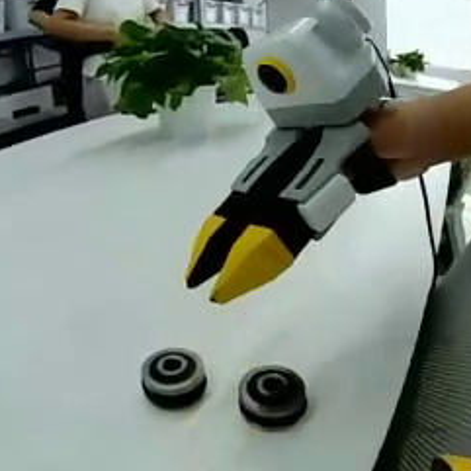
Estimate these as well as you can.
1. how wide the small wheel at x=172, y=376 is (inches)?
Approximately 1.7 in
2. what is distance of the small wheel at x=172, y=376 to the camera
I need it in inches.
Approximately 10.2 in
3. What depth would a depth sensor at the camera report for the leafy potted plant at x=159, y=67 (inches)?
Approximately 32.5 in
